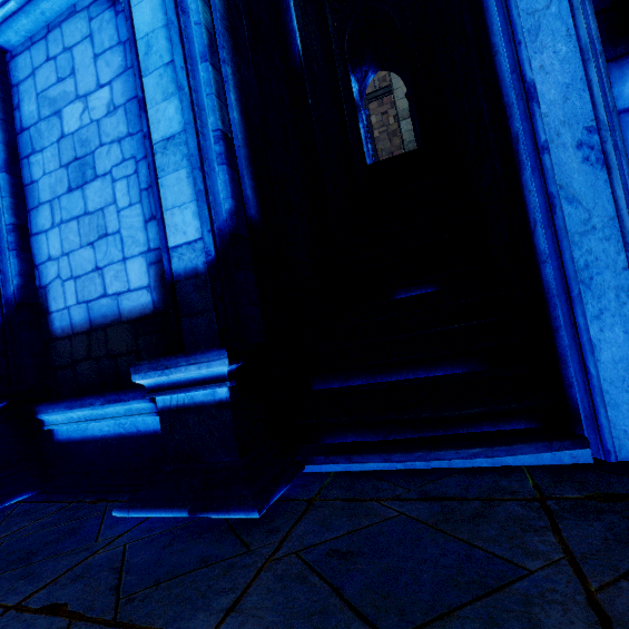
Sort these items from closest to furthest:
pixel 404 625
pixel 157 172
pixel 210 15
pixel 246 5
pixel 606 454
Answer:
1. pixel 404 625
2. pixel 606 454
3. pixel 157 172
4. pixel 210 15
5. pixel 246 5

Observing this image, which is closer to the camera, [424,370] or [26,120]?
[424,370]

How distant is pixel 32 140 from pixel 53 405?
131 inches

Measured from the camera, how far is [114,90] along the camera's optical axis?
13.3 ft

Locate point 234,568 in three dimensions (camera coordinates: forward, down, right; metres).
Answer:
(1.84, 1.36, -0.43)

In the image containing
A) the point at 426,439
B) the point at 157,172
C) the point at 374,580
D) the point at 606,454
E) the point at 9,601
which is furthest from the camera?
the point at 157,172

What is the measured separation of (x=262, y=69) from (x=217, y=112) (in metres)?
1.78

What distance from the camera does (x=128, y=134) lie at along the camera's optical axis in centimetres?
396

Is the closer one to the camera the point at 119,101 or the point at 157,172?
the point at 157,172

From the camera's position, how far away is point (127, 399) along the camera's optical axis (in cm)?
345

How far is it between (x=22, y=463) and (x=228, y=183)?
3943mm

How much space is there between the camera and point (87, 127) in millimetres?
4183

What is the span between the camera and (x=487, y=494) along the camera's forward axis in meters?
2.19

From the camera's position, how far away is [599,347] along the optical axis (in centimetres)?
241

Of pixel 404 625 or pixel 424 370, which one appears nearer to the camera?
pixel 404 625

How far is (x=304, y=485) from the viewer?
2799mm

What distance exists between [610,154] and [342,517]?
9.56 ft

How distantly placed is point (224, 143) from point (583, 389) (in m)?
3.53

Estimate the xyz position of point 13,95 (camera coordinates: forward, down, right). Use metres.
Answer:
(4.66, -2.84, -3.92)

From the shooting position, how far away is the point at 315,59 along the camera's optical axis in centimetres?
793

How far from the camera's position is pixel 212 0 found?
143 inches

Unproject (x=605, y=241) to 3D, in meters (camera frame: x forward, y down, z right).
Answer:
(2.41, -0.48, 1.91)

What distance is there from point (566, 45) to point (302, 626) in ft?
12.2
